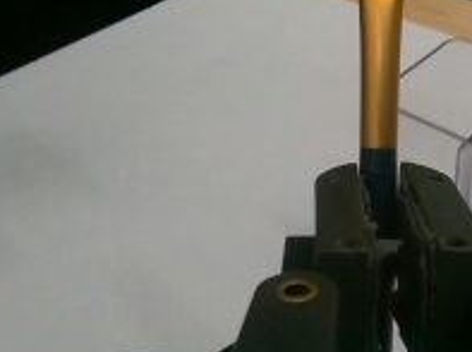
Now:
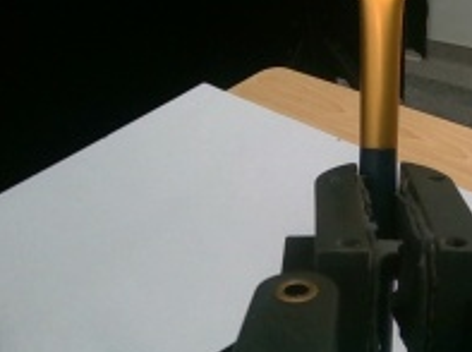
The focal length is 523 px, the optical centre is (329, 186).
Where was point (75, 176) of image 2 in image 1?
[127, 38]
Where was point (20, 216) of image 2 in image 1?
[79, 69]
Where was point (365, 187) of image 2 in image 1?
on the gripper
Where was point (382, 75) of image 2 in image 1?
moved
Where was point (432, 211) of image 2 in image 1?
on the gripper
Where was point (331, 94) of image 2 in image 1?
out of view
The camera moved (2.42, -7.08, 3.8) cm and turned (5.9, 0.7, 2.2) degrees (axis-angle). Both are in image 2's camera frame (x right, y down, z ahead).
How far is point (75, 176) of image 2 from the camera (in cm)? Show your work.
Same point in image 1: (127, 38)
Lens distortion: small
Without the rotation = (127, 38) rotated by (-5.9, -0.7, -2.2) degrees = (120, 102)
Parallax in y = 102 - 176 = -74 px
Pixels from centre = 102 - 186 = -84 px
Depth = (focal length * move down - pixels from centre * move ahead) / parallax = (523 * (-7.08) - (-84) * 3.8) / (-74) = (-3702.84 - (-319.2)) / (-74) = -3383.64 / (-74) = 45.7 cm
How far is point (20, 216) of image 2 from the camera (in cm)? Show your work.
Same point in image 1: (79, 69)
Lens distortion: small
Without the rotation = (79, 69) rotated by (-5.9, -0.7, -2.2) degrees = (72, 134)
Parallax in y = 134 - 216 = -82 px
Pixels from centre = 134 - 186 = -52 px
Depth = (focal length * move down - pixels from centre * move ahead) / parallax = (523 * (-7.08) - (-52) * 3.8) / (-82) = (-3702.84 - (-197.6)) / (-82) = -3505.24 / (-82) = 42.7 cm
